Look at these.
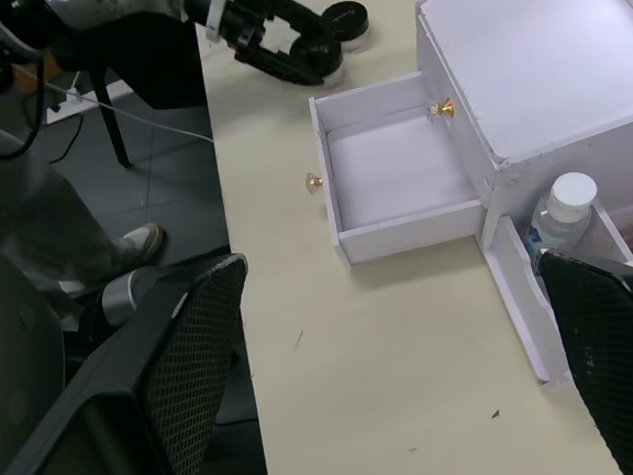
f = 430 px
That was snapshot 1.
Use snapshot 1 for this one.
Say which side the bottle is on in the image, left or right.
Right
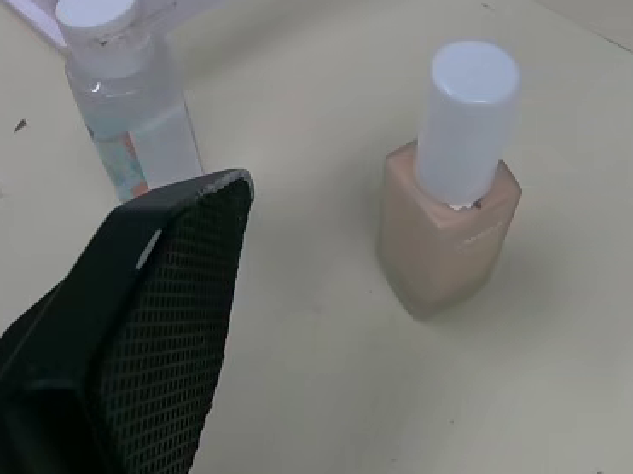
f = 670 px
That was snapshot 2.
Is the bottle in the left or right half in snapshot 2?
Left
